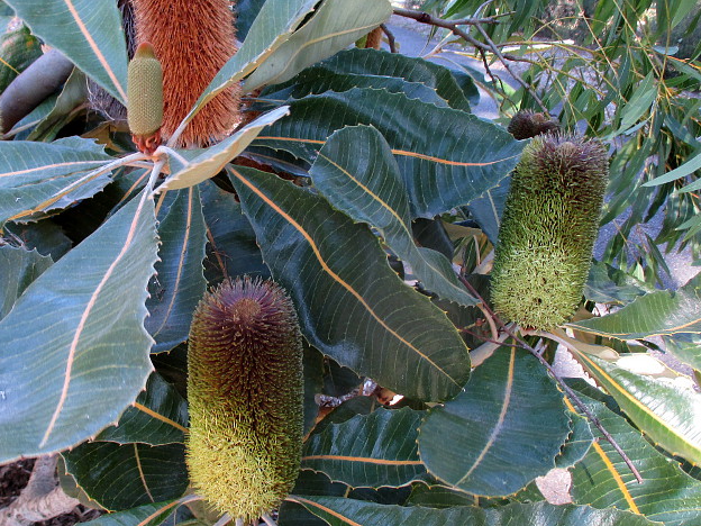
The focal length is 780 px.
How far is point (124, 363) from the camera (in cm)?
32.0
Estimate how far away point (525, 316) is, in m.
0.485
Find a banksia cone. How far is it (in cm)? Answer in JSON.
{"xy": [244, 398], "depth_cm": 40.8}
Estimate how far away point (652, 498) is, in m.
0.467
